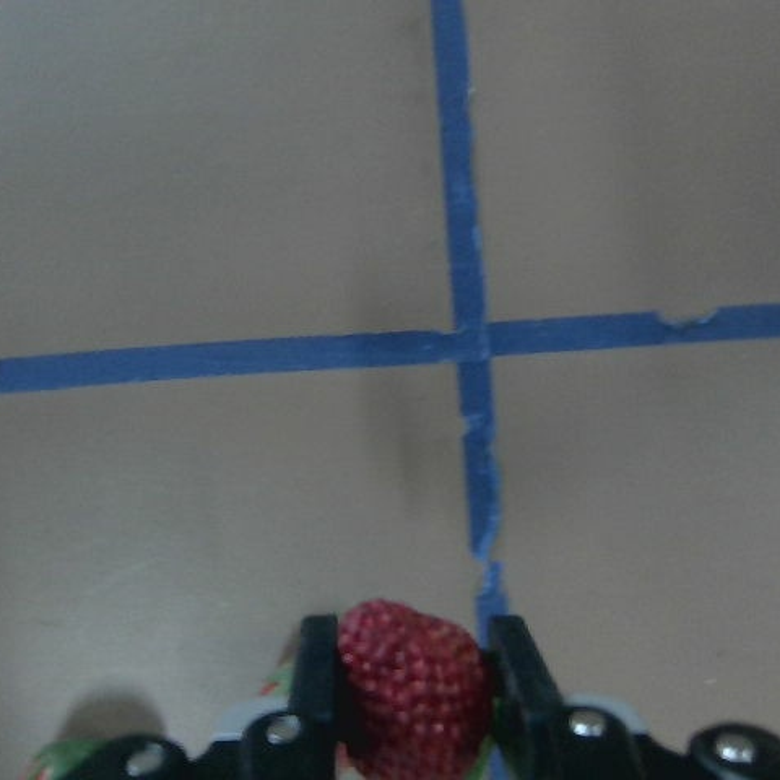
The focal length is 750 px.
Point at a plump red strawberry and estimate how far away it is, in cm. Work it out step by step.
Pixel: (420, 714)
Edge pixels: (350, 689), (491, 689)
Size in pixels = 491 - 350 = 141 px
Physical size ≈ 2.7 cm
Distance from the camera = focal length * physical size / size in pixels = 750 * 2.7 / 141 = 14.4 cm
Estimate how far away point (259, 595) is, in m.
0.218
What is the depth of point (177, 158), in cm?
21.7
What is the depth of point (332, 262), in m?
0.217
